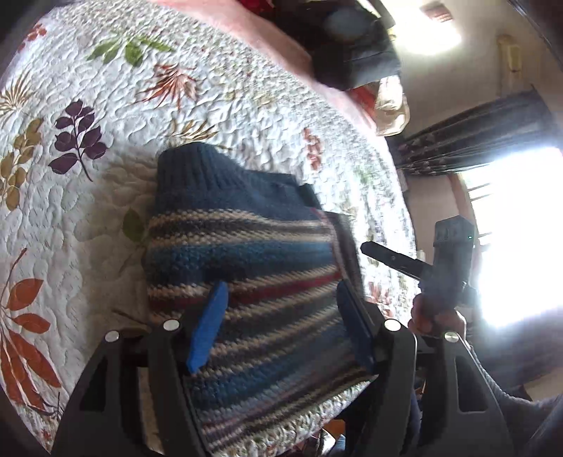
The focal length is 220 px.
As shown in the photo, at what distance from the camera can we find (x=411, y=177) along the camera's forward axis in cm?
224.7

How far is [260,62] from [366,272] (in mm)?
490

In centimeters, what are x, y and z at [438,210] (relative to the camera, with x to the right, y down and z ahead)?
(176.4, -23.0, 198.8)

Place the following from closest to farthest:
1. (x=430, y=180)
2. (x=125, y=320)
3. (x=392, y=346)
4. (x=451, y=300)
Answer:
(x=392, y=346) < (x=125, y=320) < (x=451, y=300) < (x=430, y=180)

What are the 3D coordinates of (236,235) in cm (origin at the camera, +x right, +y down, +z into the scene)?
(-3.3, 0.4, 15.4)

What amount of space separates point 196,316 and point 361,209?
446mm

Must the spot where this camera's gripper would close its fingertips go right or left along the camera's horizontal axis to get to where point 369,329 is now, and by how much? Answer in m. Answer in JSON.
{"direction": "right", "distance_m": 0.037}

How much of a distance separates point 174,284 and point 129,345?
0.066 m

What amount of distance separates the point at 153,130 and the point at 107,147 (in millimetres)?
55

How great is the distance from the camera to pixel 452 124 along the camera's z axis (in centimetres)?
174.8

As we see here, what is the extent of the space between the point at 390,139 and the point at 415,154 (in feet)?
1.187

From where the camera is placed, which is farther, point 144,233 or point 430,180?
point 430,180

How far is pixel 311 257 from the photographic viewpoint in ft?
0.692

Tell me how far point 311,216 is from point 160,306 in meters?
0.181

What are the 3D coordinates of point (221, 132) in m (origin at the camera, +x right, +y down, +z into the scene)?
(-0.075, -0.121, 0.242)

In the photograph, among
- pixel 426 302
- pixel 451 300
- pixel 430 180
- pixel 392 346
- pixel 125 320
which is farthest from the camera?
pixel 430 180

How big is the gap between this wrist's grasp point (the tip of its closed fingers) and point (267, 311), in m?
0.041

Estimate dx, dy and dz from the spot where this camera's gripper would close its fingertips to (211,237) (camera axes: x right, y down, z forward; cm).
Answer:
(-4.8, -3.0, 1.2)

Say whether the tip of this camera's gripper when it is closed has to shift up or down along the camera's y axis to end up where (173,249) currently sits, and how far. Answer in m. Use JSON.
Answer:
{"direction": "up", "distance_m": 0.022}

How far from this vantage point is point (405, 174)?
228.4 centimetres

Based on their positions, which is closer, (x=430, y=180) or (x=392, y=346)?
(x=392, y=346)

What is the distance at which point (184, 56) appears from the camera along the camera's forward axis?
21.9 centimetres

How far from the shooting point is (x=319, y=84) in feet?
1.747

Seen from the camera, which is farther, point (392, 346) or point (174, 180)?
point (174, 180)

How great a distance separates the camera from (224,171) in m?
0.171

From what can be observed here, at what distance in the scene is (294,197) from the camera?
0.267m

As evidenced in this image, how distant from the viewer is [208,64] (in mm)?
249
